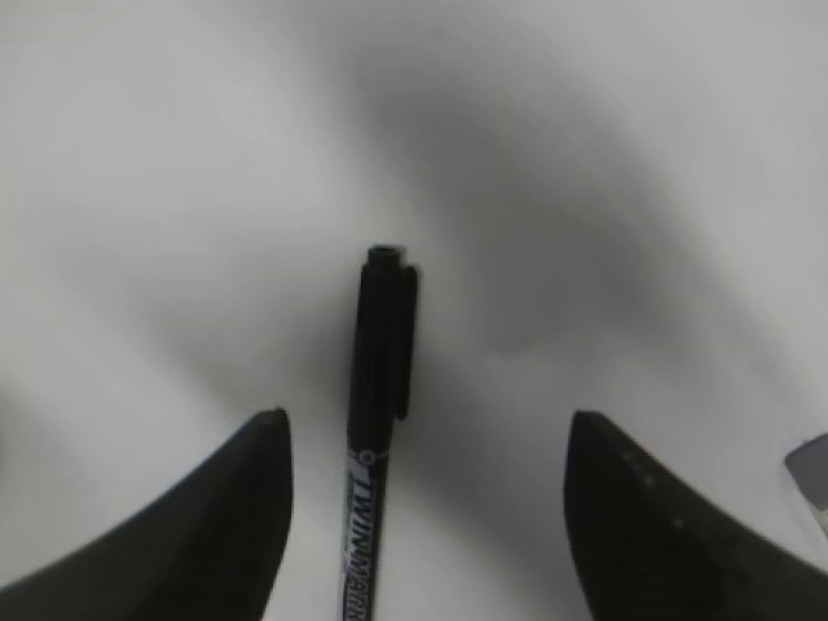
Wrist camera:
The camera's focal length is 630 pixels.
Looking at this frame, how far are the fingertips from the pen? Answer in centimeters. 4.3 centimeters
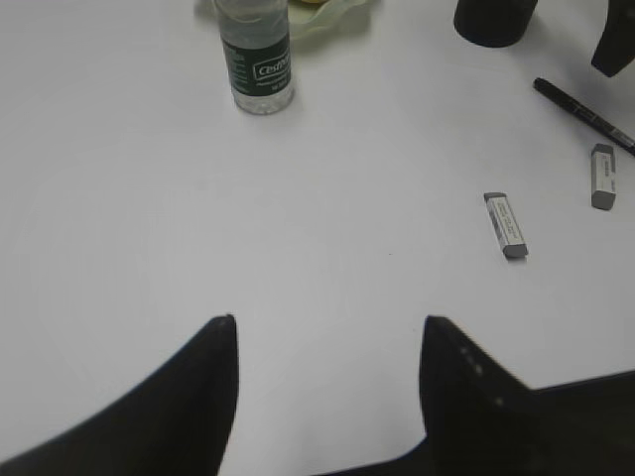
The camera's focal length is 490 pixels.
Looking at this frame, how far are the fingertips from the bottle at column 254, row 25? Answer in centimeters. 33.2 centimeters
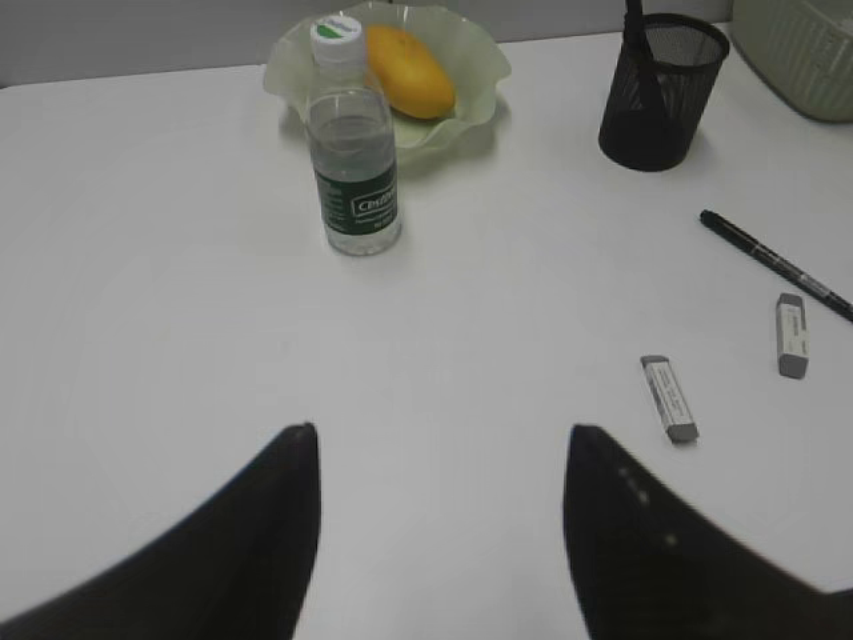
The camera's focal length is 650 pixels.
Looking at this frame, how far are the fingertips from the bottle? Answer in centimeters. 33.6 centimeters
